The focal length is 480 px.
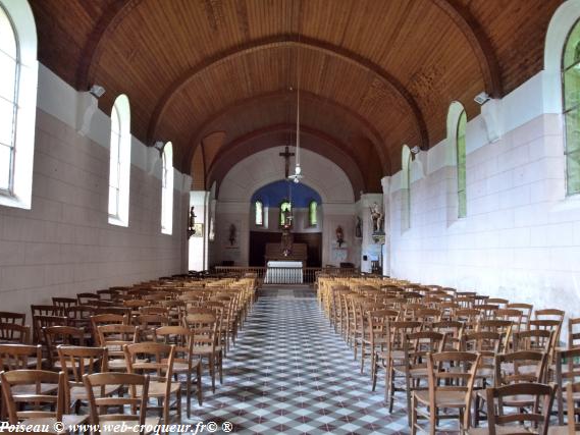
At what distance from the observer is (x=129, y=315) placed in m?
5.83

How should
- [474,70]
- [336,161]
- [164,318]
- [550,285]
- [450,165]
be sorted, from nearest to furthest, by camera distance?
[164,318], [550,285], [474,70], [450,165], [336,161]

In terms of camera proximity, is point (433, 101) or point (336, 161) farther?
point (336, 161)

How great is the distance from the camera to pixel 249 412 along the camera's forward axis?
5.01m

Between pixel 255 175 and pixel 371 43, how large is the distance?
15.9 m

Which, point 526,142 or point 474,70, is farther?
point 474,70

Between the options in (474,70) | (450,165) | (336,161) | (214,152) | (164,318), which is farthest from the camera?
(336,161)

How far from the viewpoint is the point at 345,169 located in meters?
28.0

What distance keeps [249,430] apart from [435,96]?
11112 mm

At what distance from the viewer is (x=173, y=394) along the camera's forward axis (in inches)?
217

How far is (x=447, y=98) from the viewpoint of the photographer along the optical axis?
12619 millimetres

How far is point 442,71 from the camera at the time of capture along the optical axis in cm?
1203

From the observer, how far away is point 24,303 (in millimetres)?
7625

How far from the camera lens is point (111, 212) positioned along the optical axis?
12194 mm

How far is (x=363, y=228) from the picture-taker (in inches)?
1000

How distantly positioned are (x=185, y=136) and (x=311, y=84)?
199 inches

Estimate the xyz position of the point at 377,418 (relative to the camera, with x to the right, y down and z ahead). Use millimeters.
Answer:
(887, 2030, 4845)

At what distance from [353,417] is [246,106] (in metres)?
15.6

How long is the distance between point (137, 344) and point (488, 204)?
871 cm

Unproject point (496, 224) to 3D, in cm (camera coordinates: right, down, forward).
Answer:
(430, 15, 990)

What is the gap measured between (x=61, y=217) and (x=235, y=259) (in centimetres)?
1953

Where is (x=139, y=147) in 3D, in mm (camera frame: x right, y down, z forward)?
(-4180, -1951, 13476)

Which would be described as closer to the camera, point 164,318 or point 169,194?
point 164,318
